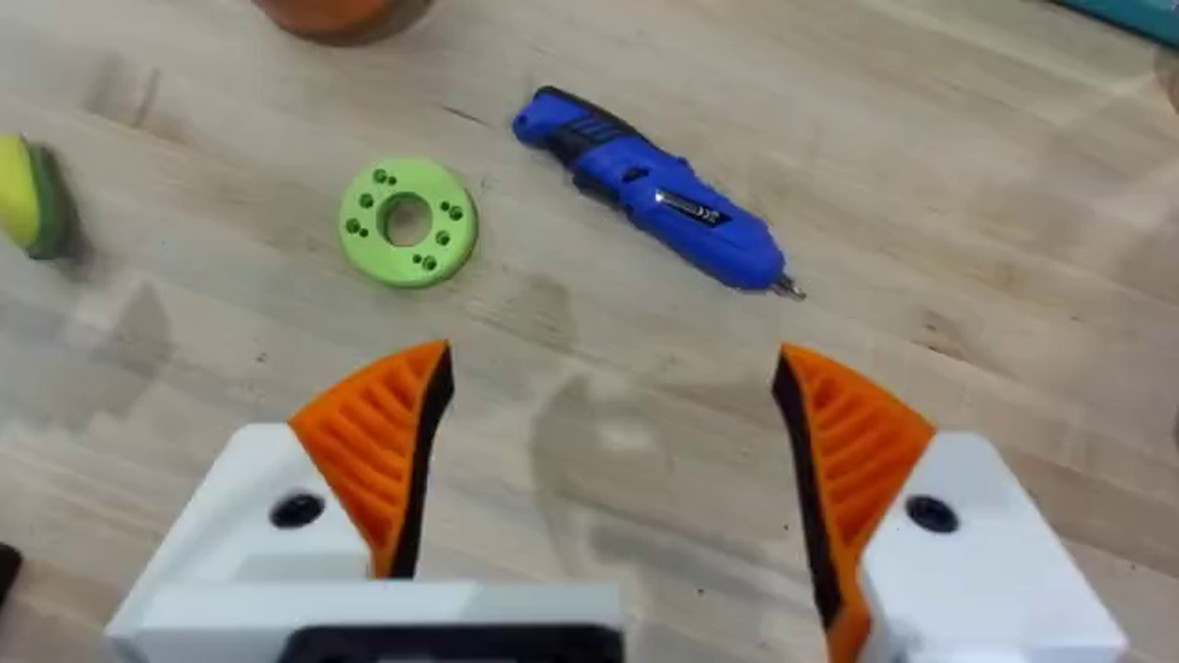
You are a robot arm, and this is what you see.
Input: For a 1.6 in opening, is the screwdriver near column 649, row 188 narrow enough? (yes/no)
Output: no
Input: What's the overall length of the screwdriver near column 649, row 188?
Output: Around 8.6 in, longest side.
Input: What's the range from the camera to the screwdriver near column 649, row 188?
Output: Approximately 17.0 in.
